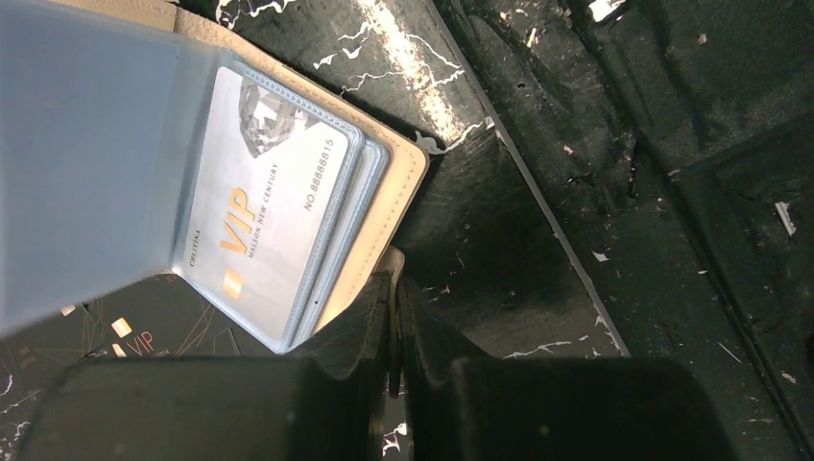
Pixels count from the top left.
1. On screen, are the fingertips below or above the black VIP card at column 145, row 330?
above
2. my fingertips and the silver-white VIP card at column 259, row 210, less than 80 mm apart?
yes
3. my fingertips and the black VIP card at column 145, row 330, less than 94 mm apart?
no
